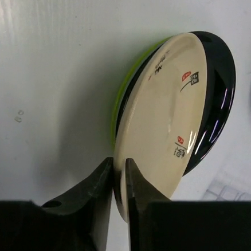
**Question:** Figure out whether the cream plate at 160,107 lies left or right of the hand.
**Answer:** Right, as far as I can tell.

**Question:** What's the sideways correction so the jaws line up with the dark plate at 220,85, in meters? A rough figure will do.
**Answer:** 0.10m right or so.

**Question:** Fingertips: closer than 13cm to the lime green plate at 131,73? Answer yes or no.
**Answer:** Yes.

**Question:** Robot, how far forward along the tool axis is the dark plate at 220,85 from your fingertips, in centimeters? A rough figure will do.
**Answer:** Close to 11cm.

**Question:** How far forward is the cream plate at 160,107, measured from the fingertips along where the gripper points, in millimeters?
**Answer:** Estimated 67mm.

